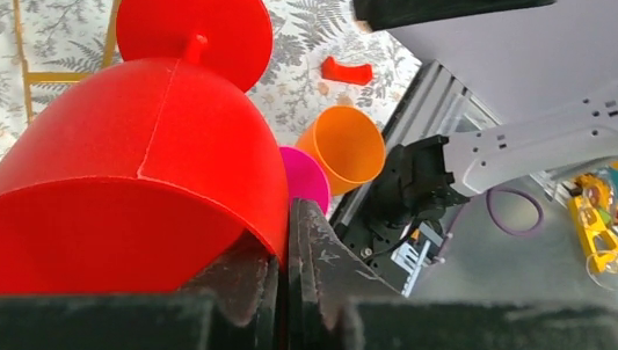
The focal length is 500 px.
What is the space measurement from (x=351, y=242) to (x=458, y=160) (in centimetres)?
17.5

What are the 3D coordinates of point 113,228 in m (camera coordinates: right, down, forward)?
(-0.057, 0.016, 0.145)

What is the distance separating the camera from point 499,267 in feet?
2.49

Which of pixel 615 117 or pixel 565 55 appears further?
pixel 565 55

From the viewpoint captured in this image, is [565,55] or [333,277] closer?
[333,277]

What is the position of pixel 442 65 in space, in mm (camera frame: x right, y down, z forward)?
(235, -194, 874)

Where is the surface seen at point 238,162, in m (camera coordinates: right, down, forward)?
(-0.016, -0.003, 0.109)

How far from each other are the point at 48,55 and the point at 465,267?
0.61m

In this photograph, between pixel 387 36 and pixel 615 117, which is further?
pixel 387 36

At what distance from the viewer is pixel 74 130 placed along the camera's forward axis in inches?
3.93

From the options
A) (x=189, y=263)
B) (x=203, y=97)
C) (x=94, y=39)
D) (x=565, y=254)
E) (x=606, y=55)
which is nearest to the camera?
(x=203, y=97)

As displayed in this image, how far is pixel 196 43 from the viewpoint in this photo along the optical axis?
0.23 m

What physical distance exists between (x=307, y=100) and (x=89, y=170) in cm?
62.8

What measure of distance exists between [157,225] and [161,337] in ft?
0.40

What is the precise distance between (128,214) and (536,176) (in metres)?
0.85

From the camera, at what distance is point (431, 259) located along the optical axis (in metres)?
0.70

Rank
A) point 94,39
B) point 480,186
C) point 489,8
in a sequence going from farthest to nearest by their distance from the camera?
point 94,39 > point 480,186 > point 489,8

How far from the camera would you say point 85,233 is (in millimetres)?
142

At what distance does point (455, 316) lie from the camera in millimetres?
33

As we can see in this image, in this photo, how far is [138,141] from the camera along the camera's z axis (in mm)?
97

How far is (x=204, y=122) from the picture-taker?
11.2cm

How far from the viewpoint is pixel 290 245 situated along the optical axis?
10.6cm

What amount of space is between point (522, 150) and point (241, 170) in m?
0.47
